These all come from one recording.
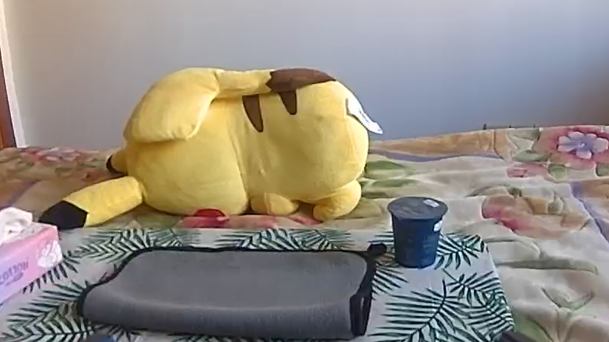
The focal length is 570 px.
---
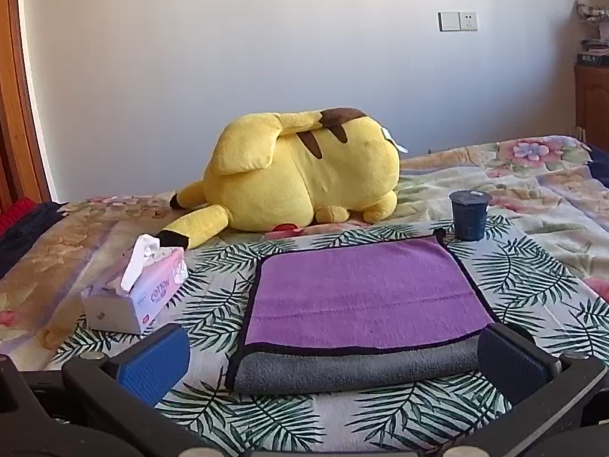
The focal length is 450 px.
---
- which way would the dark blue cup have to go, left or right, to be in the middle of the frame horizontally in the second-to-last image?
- left
